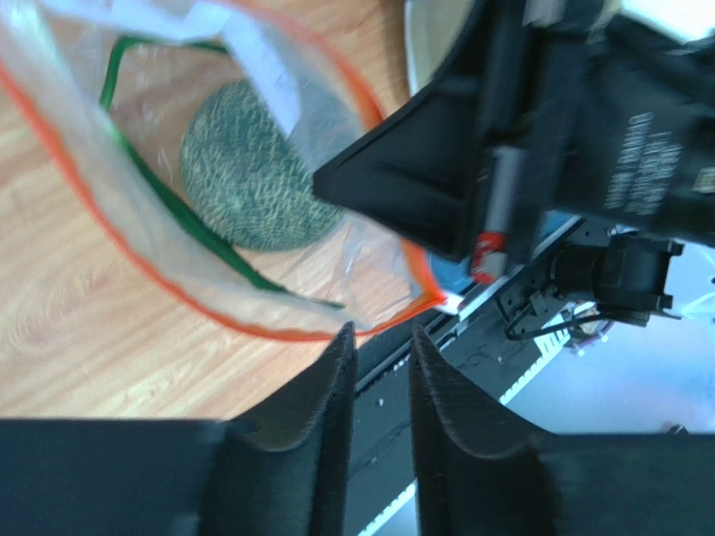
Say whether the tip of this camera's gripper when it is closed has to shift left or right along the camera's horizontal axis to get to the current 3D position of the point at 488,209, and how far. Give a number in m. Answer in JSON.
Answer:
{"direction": "right", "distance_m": 0.036}

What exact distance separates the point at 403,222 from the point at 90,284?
0.269 meters

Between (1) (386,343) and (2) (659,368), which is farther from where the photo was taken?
(2) (659,368)

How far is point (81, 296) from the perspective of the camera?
359mm

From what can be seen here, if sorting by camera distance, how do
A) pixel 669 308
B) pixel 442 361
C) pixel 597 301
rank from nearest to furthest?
pixel 442 361
pixel 669 308
pixel 597 301

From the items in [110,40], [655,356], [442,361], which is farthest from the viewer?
[655,356]

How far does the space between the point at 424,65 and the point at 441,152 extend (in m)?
0.272

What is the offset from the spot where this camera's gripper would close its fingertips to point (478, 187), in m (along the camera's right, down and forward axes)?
(0.033, -0.048, 0.013)

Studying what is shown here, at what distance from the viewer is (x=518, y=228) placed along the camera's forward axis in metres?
0.156

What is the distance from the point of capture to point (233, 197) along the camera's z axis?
322 mm

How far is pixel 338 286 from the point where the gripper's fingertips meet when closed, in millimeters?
296

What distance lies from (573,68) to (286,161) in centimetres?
20.9

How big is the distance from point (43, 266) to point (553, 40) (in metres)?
0.356

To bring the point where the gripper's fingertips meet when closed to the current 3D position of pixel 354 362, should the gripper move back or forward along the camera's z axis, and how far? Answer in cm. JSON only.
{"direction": "back", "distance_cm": 2.9}

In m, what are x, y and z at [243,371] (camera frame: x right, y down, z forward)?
(-0.096, 0.087, 0.414)

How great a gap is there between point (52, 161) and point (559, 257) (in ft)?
1.573

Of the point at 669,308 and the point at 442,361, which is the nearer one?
the point at 442,361

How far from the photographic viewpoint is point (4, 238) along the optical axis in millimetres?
337

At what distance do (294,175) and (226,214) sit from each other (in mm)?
55

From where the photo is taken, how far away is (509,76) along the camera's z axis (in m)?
0.144

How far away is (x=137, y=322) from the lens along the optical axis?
37.7 cm

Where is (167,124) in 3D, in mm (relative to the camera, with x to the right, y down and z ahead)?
(-143, -108, 374)

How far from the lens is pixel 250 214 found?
0.326 meters

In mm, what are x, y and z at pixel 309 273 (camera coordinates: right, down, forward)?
(-42, 5, 431)

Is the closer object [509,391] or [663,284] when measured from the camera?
[663,284]

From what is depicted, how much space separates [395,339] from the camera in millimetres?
478

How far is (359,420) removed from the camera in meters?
0.464
